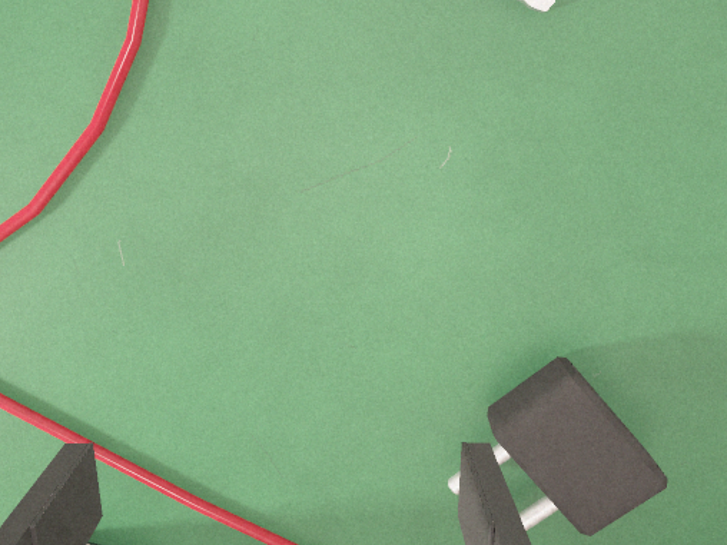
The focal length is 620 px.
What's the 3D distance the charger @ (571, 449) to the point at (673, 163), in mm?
~70 mm
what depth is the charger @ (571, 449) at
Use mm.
~148 mm
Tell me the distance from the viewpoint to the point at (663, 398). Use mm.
~161 mm
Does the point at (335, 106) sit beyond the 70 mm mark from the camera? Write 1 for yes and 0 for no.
1
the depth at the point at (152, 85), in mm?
~145 mm
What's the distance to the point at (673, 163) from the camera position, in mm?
~145 mm
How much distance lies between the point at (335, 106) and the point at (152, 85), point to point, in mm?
~44 mm
